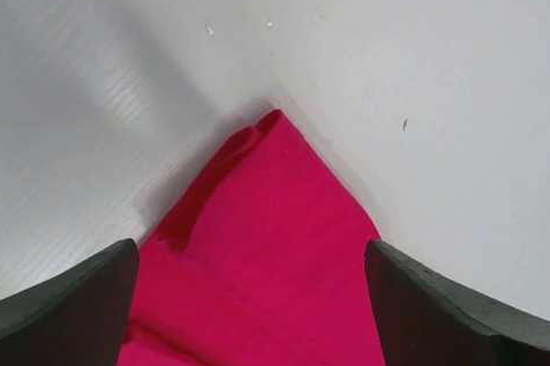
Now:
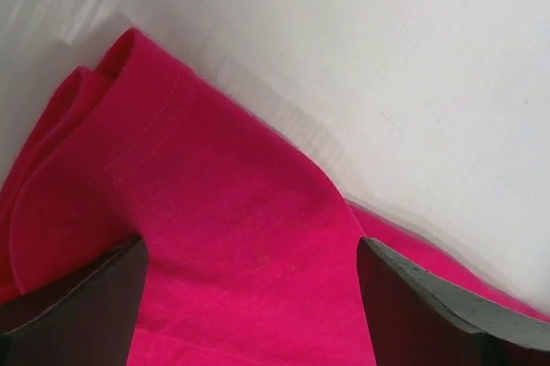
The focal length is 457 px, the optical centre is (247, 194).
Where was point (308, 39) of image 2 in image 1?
[488, 50]
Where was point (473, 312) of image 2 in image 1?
on the gripper
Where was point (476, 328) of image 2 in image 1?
on the gripper
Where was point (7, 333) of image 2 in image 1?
on the gripper
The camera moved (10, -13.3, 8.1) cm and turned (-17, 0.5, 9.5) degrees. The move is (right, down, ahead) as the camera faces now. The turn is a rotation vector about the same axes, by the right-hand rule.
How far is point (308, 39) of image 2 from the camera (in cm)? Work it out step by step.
In image 1: (488, 50)
Lens distortion: small
Corrected for the turn = (488, 50) rotated by (17, -0.5, -9.5) degrees = (480, -166)
Shift in y = -166 - 39 = -205 px
Pixels from centre = -166 - 194 = -360 px
Depth = (focal length * move down - pixels from centre * move ahead) / shift = (457 * (-13.3) - (-360) * 8.1) / (-205) = (-6078.1 - (-2916)) / (-205) = -3162.1 / (-205) = 15.4 cm
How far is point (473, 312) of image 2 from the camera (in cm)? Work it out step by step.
In image 1: it moves with the camera, so can't triangulate
Depth ~ 8.4 cm
